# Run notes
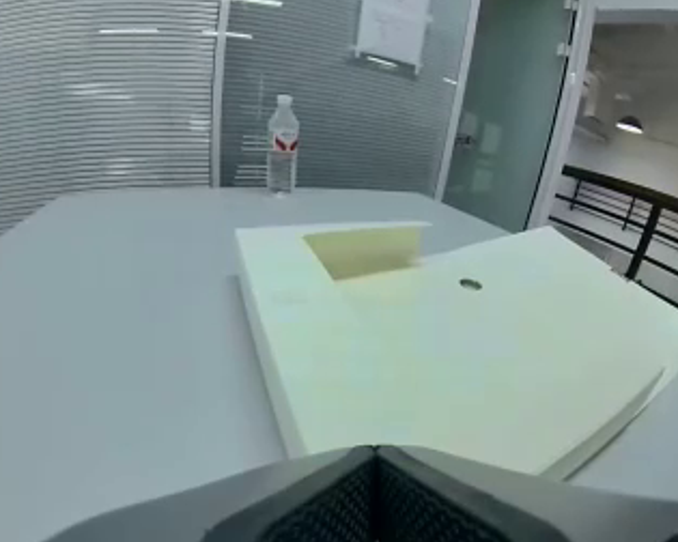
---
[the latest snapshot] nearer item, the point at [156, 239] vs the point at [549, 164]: point at [156, 239]
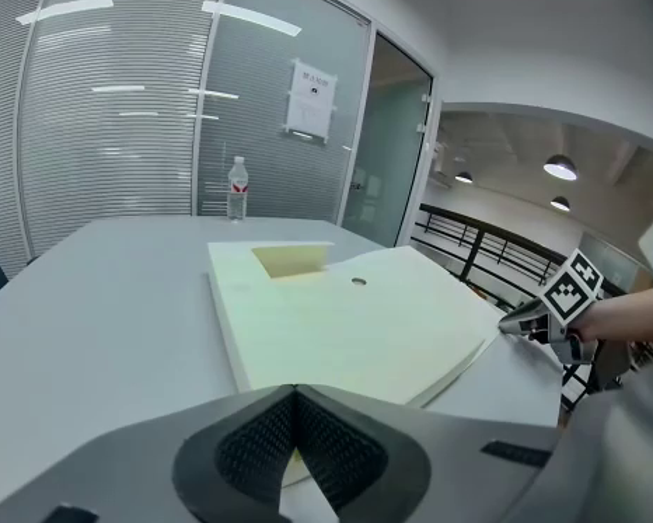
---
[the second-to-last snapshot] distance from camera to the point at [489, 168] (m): 1.83
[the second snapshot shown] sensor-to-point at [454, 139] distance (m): 3.72
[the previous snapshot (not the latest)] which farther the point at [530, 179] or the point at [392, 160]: point at [530, 179]
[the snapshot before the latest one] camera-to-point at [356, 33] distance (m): 1.17
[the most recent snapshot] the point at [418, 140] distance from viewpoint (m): 2.01
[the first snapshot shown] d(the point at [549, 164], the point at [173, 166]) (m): 2.13
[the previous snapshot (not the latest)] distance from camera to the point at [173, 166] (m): 1.14
